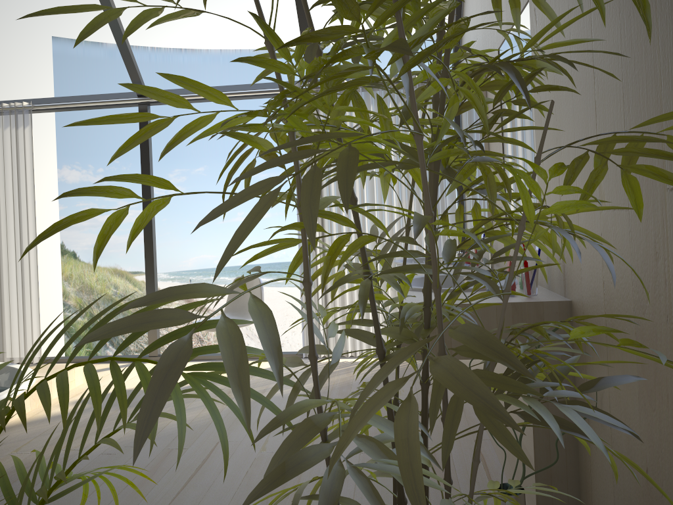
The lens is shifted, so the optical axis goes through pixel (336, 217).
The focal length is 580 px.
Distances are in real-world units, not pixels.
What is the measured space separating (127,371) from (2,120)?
4522 mm

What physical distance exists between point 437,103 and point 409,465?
0.50 meters

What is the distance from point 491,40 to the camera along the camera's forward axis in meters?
2.98

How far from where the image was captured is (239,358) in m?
0.49

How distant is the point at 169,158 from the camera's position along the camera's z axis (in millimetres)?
14437

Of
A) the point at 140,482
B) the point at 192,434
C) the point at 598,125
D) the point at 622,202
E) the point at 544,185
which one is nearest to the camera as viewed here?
the point at 622,202

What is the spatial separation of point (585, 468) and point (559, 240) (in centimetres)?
69

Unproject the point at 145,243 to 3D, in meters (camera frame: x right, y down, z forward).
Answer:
(-1.52, 0.21, 4.64)

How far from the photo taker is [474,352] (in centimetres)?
65

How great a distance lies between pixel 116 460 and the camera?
8.74 feet

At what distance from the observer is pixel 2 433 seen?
10.1 feet

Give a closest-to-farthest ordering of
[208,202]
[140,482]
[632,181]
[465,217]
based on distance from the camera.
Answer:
[632,181], [140,482], [465,217], [208,202]

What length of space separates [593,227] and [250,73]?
46.3 ft

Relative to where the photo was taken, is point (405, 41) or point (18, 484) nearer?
point (405, 41)

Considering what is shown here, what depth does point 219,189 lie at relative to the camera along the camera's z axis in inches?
580

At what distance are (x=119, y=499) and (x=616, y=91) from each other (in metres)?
2.25

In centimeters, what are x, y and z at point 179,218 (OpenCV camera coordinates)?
(-392, 3, 1447)

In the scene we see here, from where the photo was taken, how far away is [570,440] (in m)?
1.80

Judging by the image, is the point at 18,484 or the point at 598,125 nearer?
the point at 598,125

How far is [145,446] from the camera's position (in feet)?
9.24

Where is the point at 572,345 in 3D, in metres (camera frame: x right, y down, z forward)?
(0.73, 0.39, 1.80)

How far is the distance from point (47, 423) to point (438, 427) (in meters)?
2.14

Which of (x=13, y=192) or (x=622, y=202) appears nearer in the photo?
(x=622, y=202)
